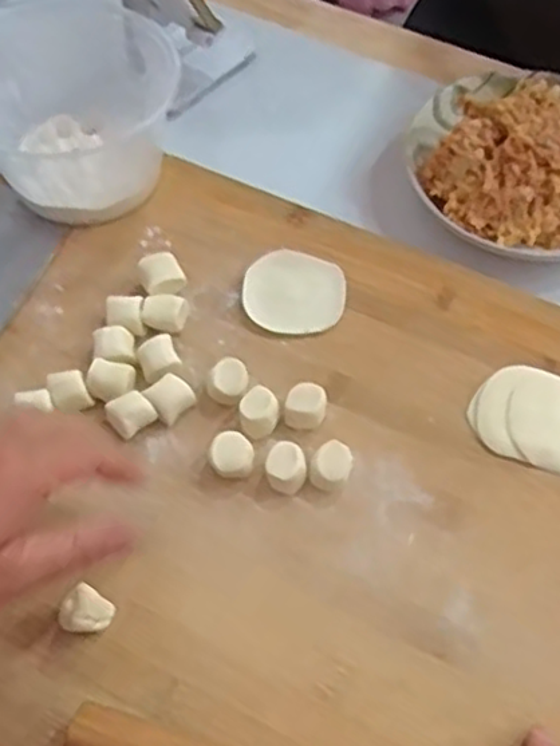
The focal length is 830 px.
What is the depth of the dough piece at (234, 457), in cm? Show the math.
Edge pixels: (230, 429), (230, 478)
Real span ≈ 2.7 cm
Span in pixels = 478 − 429 = 49 px
Distance from the camera = focal length × real span ÷ span in pixels = 830 × 2.7 ÷ 49 = 45.7 cm
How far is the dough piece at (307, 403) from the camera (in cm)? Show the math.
Edge pixels: (304, 382), (304, 430)
Real span ≈ 2.8 cm
Span in pixels = 430 − 382 = 48 px
Distance from the camera = focal length × real span ÷ span in pixels = 830 × 2.8 ÷ 48 = 48.4 cm
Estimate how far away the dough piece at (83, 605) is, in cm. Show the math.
Edge pixels: (64, 596), (105, 630)
Real span ≈ 2.6 cm
Span in pixels = √((105 − 64)² + (630 − 596)²) = 53 px
Distance from the camera = focal length × real span ÷ span in pixels = 830 × 2.6 ÷ 53 = 40.7 cm
